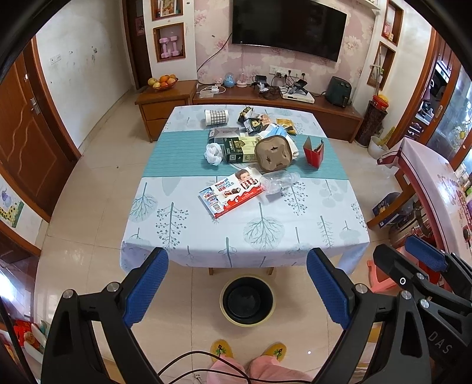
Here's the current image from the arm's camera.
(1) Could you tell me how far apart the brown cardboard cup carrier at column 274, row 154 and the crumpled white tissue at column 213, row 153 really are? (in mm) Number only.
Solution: 167
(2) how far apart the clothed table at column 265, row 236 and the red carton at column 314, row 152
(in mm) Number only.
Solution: 284
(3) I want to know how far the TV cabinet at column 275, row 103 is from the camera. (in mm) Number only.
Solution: 1413
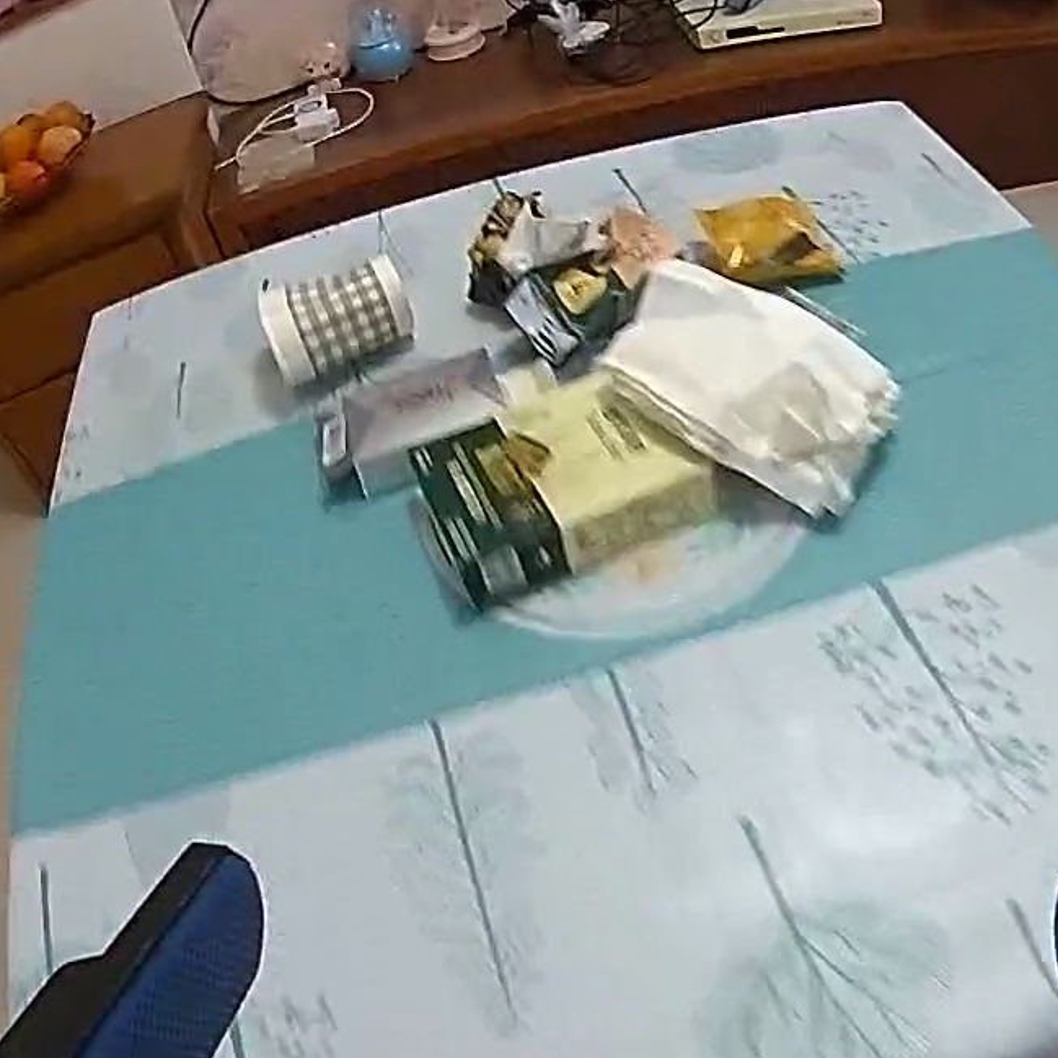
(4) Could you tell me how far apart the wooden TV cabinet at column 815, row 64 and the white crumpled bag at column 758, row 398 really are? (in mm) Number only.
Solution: 1254
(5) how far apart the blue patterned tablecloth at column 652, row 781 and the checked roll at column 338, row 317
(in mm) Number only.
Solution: 329
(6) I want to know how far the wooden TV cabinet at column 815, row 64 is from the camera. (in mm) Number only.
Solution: 1436
